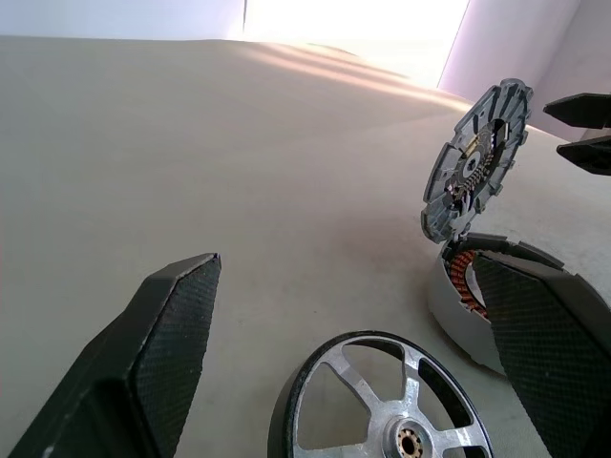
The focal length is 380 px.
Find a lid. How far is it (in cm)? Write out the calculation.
Pixel: (474, 162)
Opposite edges: (435, 241), (516, 79)
Apparent span = sqrt((516 - 435)^2 + (241 - 79)^2) = 181 px
Real span ≈ 9.0 cm
Distance = focal length * real span / apparent span = 380 * 9.0 / 181 = 18.9 cm
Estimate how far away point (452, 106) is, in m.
0.629
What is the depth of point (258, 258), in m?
0.219
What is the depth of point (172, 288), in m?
0.073
